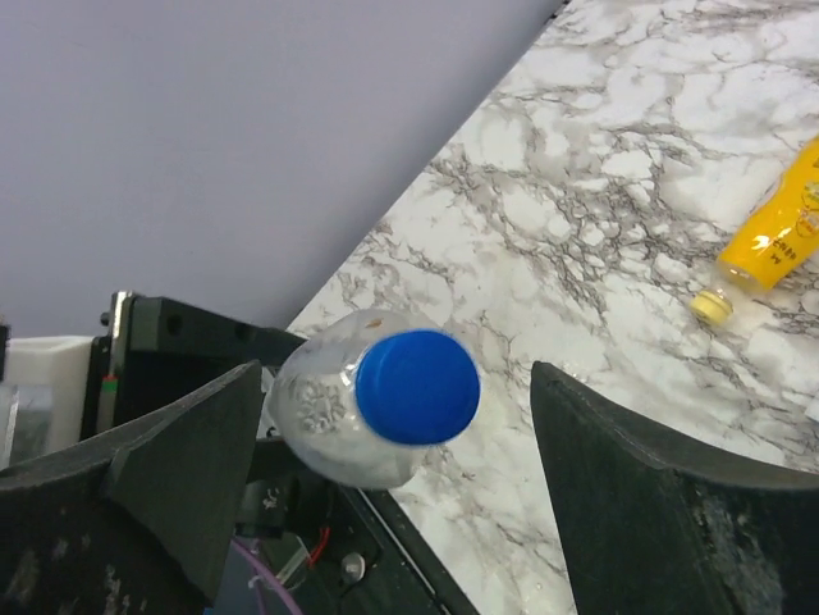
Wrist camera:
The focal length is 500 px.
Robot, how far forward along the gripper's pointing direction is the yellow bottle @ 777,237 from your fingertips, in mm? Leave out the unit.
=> 226
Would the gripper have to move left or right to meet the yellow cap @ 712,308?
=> right
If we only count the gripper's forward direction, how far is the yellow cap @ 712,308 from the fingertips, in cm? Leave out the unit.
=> 19.8
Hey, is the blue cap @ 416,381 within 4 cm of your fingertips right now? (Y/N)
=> Y
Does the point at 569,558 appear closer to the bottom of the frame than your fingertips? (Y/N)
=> Y
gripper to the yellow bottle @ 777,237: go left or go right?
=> right
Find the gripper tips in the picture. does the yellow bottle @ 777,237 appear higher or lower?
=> higher
